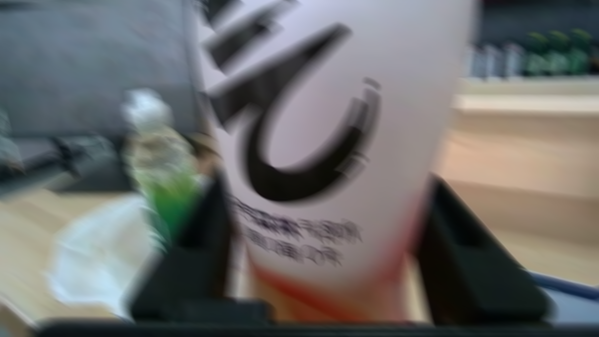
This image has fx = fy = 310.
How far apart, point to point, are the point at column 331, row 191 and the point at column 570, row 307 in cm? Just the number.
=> 26.6
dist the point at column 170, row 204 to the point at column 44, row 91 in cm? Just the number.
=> 55.9
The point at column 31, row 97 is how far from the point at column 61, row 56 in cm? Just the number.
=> 12.6
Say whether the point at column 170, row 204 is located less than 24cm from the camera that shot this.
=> No
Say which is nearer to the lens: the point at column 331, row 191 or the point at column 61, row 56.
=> point at column 331, row 191
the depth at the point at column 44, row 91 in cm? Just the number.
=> 65.7
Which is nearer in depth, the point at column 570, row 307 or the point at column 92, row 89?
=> point at column 570, row 307
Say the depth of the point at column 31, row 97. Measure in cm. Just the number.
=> 66.5
